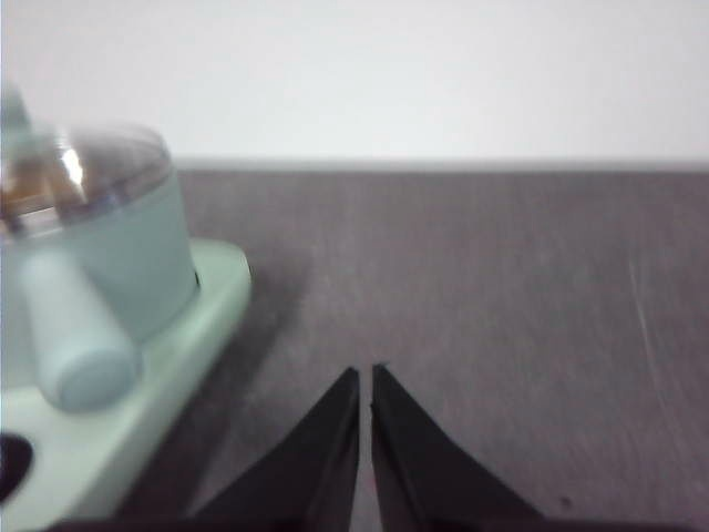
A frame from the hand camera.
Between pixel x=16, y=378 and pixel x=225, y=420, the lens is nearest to pixel x=16, y=378.
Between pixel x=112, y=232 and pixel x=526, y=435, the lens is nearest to pixel x=112, y=232.
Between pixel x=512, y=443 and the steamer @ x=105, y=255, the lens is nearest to the steamer @ x=105, y=255.
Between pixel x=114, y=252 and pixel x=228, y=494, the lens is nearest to pixel x=228, y=494.
